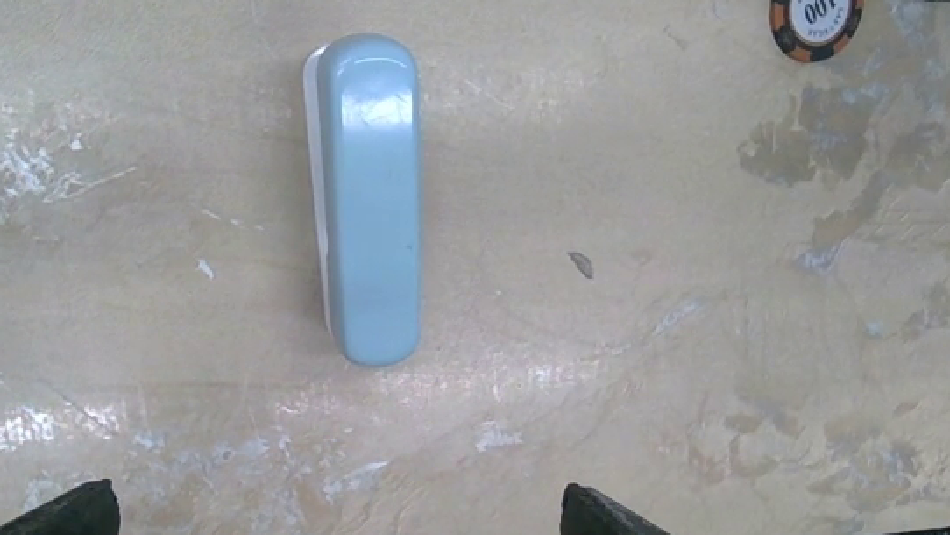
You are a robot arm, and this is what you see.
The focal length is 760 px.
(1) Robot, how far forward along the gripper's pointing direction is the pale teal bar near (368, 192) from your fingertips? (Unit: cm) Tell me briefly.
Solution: The pale teal bar near (368, 192) is 11.2 cm ahead.
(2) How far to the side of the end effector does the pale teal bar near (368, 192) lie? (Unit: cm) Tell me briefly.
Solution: It comes to 0.5 cm to the right.
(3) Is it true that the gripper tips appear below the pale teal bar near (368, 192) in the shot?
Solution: Yes.
